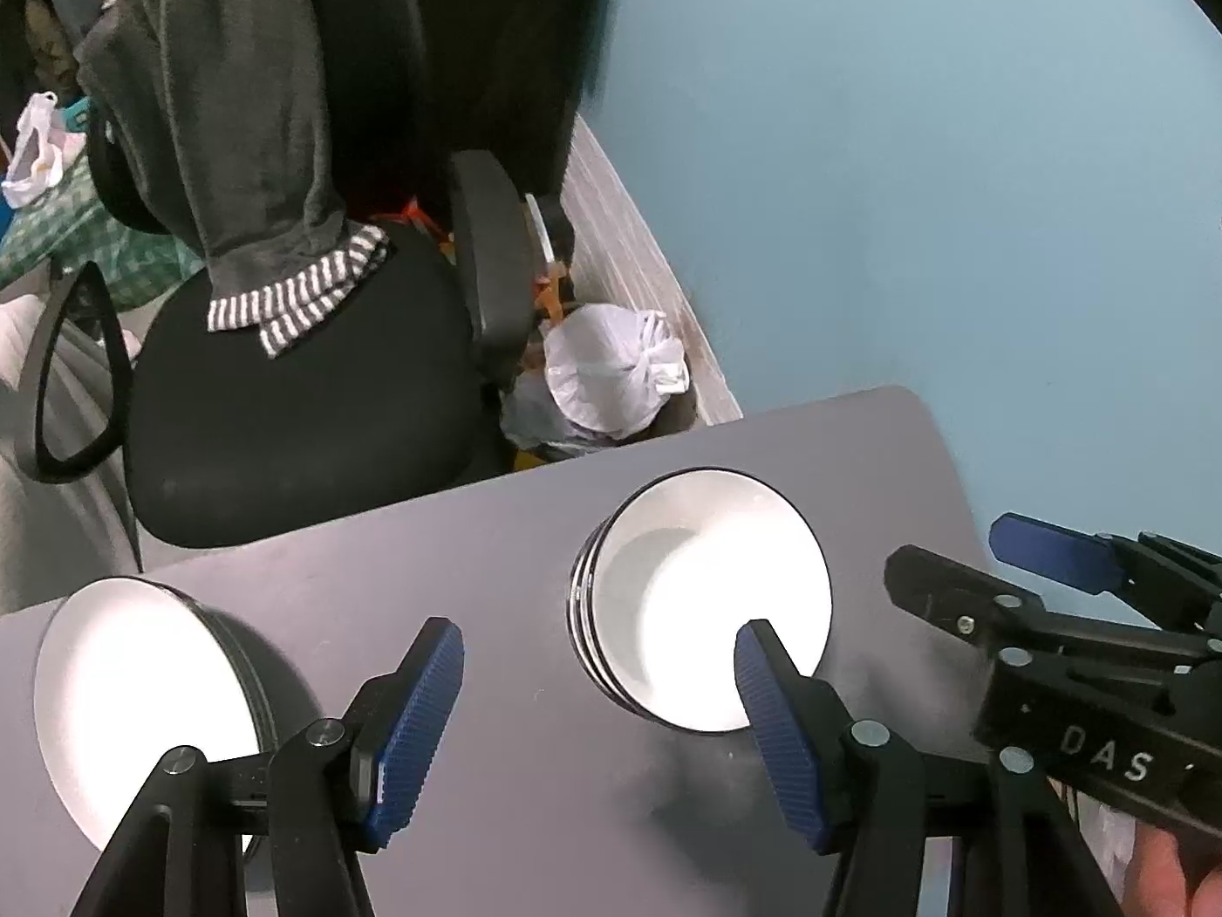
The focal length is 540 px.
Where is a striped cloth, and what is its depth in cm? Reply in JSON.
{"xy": [290, 307], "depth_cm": 51.4}
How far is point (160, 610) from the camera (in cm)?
21.0
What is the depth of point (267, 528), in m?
0.475
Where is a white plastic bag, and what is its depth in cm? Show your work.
Location: (615, 362)
Opposite edges: (578, 308), (650, 423)
Span in pixels = √((650 - 578)² + (423 - 308)²) = 136 px
Real span ≈ 18.3 cm
Depth = focal length × real span / span in pixels = 540 × 18.3 / 136 = 72.7 cm
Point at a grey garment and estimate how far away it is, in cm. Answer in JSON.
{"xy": [232, 188], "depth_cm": 44.3}
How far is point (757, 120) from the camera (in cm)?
43.3
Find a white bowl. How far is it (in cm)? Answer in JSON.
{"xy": [707, 551], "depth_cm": 23.6}
